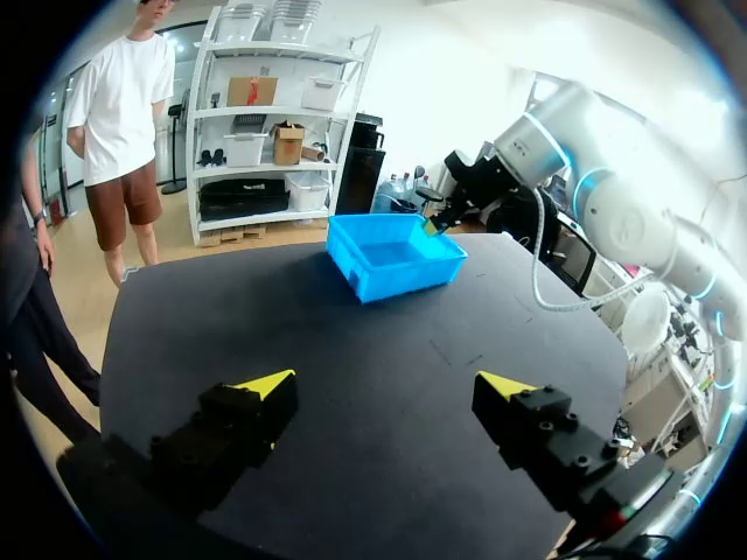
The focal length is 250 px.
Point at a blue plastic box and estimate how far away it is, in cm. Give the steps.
Location: (385, 256)
Edges: (334, 259), (466, 255)
Size in pixels = sqrt((466 - 334)^2 + (259 - 255)^2) = 132 px
Physical size: about 24.8 cm
Distance = focal length * physical size / size in pixels = 250 * 24.8 / 132 = 47.0 cm
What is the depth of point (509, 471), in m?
0.212
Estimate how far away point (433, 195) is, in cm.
230.3
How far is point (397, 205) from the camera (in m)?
2.149
